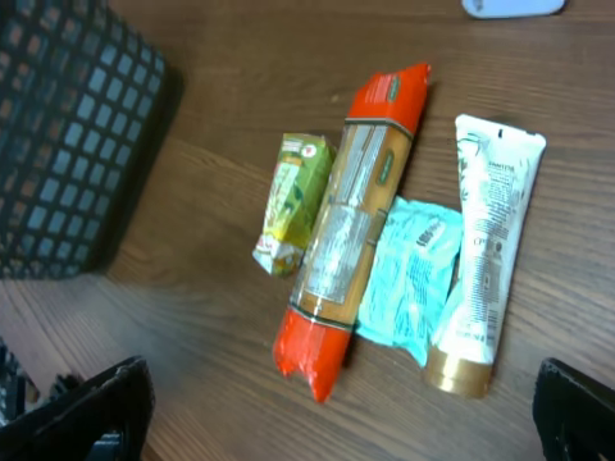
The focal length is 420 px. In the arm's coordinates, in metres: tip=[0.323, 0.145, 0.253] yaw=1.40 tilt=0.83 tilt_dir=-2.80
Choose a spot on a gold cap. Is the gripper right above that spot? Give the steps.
Gold cap: pixel (459, 374)
Where the gripper would land: (496, 358)
Gap right in the image ≈ -0.024 m
Gap up in the image ≈ -0.011 m
Image right, in the arm's axes = (cos(yaw), sin(yaw)) = (cos(1.40), sin(1.40)) = (0.170, 0.985)
Image up, in the arm's axes = (-sin(yaw), cos(yaw)) = (-0.985, 0.170)
Move = gap right × image right + gap up × image up = -0.024 × (0.170, 0.985) + (-0.011) × (-0.985, 0.170) = (0.007, -0.026) m
New position = tip + move = (0.323, 0.145) + (0.007, -0.026) = (0.330, 0.119) m
Distance to move = √(0.007² + (-0.026)²) = 0.027 m
Lined up (within 0.02 m)? 0.027 ≥ 0.02, so no
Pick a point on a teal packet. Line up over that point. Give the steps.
Teal packet: pixel (409, 274)
Where the gripper would land: (496, 358)
Gap right in the image ≈ -0.063 m
Gap up in the image ≈ 0.064 m
Image right, in the arm's axes = (cos(yaw), sin(yaw)) = (cos(1.40), sin(1.40)) = (0.170, 0.985)
Image up, in the arm's axes = (-sin(yaw), cos(yaw)) = (-0.985, 0.170)
Move = gap right × image right + gap up × image up = -0.063 × (0.170, 0.985) + 0.064 × (-0.985, 0.170) = (-0.074, -0.051) m
New position = tip + move = (0.323, 0.145) + (-0.074, -0.051) = (0.249, 0.094) m
Distance to move = √((-0.074)² + (-0.051)²) = 0.090 m
Lined up before the move (within 0.02 m)? 0.090 ≥ 0.02, so no
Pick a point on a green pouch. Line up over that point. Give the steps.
Green pouch: pixel (295, 202)
Where the gripper would land: (496, 358)
Gap right in the image ≈ -0.172 m
Gap up in the image ≈ 0.140 m
Image right, in the arm's axes = (cos(yaw), sin(yaw)) = (cos(1.40), sin(1.40)) = (0.170, 0.985)
Image up, in the arm's axes = (-sin(yaw), cos(yaw)) = (-0.985, 0.170)
Move = gap right × image right + gap up × image up = -0.172 × (0.170, 0.985) + 0.140 × (-0.985, 0.170) = (-0.167, -0.146) m
New position = tip + move = (0.323, 0.145) + (-0.167, -0.146) = (0.156, -0.001) m
Distance to move = √((-0.167)² + (-0.146)²) = 0.222 m
Lined up before the move (within 0.02 m)? 0.222 ≥ 0.02, so no
